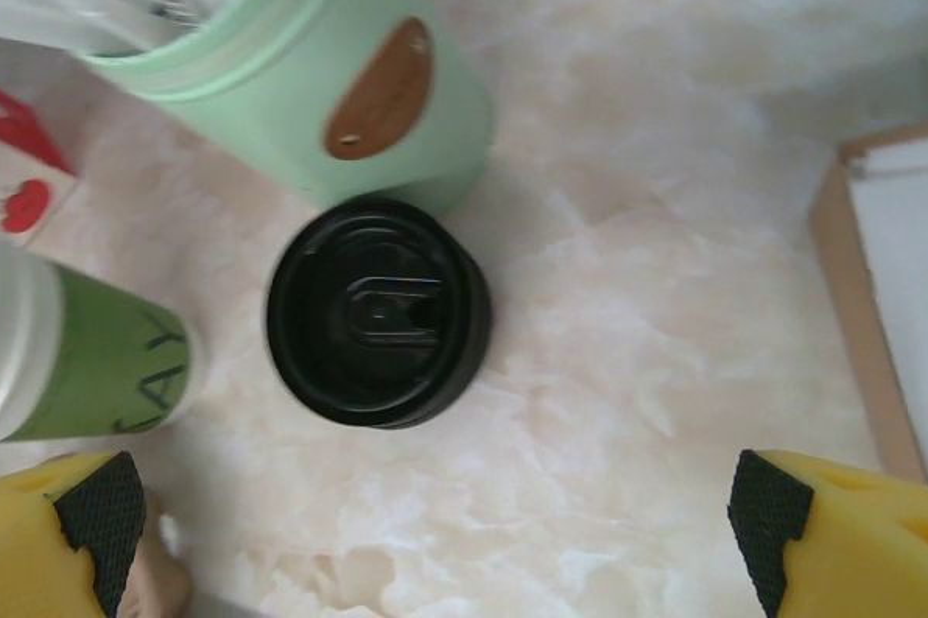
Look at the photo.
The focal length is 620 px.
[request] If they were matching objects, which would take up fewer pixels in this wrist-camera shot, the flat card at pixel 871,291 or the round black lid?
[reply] the round black lid
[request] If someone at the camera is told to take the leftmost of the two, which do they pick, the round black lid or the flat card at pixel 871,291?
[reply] the round black lid
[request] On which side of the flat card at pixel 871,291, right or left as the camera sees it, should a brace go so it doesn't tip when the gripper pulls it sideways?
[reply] left
